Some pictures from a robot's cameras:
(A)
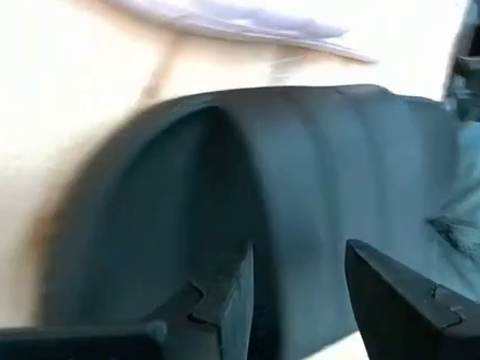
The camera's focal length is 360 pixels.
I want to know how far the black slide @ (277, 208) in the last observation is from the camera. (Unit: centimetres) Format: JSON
{"estimate_cm": 11.9}
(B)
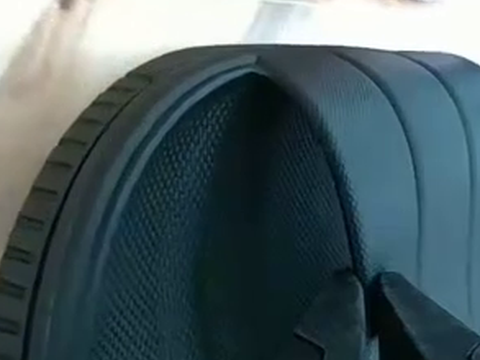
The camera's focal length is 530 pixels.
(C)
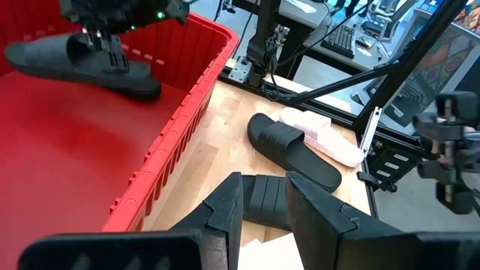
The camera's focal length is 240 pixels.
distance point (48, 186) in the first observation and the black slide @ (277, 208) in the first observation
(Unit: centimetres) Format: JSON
{"estimate_cm": 7.0}
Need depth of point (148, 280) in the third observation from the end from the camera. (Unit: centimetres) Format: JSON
{"estimate_cm": 12.3}
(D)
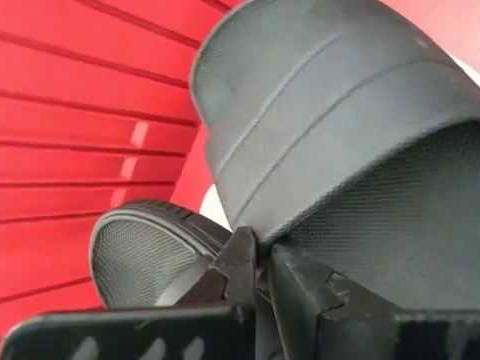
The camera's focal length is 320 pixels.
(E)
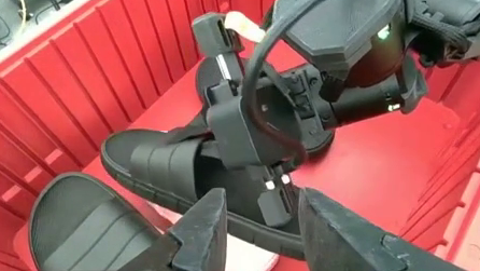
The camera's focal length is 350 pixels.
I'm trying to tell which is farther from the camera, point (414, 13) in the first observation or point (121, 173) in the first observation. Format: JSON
{"estimate": "point (414, 13) in the first observation"}
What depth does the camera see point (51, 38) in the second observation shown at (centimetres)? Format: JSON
{"estimate_cm": 11.2}
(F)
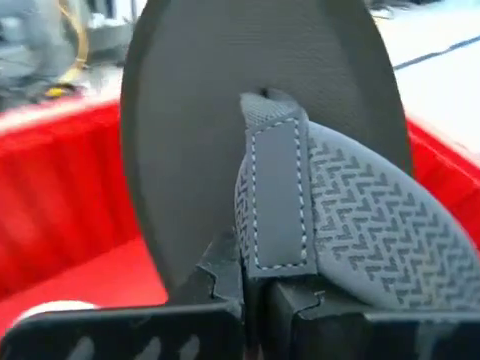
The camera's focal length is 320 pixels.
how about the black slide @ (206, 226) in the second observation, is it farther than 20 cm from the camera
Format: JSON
{"estimate": false}
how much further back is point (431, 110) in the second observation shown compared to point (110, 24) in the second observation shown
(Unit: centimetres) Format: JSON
{"estimate_cm": 2.2}
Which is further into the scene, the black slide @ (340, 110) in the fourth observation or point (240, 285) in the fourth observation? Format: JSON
{"estimate": "black slide @ (340, 110) in the fourth observation"}
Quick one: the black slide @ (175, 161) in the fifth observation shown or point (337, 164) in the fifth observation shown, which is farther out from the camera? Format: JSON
{"estimate": "point (337, 164) in the fifth observation shown"}
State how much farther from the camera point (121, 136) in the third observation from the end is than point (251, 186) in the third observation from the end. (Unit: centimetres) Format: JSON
{"estimate_cm": 13.8}
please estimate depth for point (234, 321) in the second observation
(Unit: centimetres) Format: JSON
{"estimate_cm": 13.0}
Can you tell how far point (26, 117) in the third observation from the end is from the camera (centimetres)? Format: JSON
{"estimate_cm": 19.4}
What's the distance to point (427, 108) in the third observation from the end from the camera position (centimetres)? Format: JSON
{"estimate_cm": 8.8}
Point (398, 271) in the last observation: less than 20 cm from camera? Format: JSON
{"estimate": true}
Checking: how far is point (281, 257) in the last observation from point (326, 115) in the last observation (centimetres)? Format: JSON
{"estimate_cm": 6.3}
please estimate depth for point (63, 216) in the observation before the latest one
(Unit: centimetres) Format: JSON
{"estimate_cm": 32.7}
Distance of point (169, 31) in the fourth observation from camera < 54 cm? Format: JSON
{"estimate": true}
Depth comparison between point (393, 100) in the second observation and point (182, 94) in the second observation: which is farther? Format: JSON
{"estimate": "point (393, 100) in the second observation"}
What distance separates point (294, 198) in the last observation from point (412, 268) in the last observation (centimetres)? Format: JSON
{"estimate_cm": 2.9}
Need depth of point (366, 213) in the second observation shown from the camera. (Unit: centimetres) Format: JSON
{"estimate_cm": 11.6}
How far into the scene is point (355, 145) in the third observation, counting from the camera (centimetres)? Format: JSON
{"estimate_cm": 72.7}
